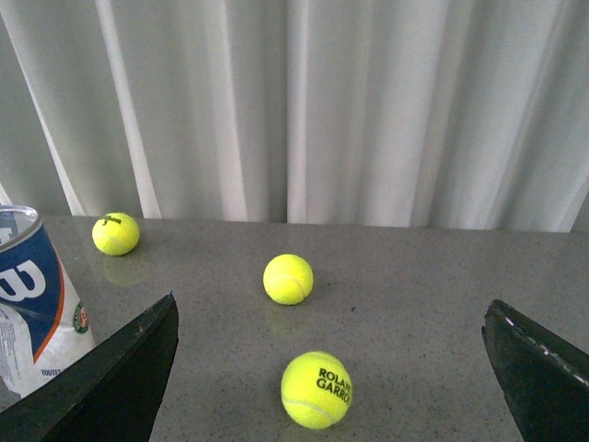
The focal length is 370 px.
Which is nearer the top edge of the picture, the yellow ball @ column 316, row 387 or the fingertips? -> The fingertips are closer to the top edge than the yellow ball @ column 316, row 387.
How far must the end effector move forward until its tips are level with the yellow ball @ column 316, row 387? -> 134 mm forward.
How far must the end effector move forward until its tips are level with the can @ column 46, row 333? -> 124 mm forward.
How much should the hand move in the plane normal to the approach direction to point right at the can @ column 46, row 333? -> Move the gripper 200 mm to the left and 143 mm down.
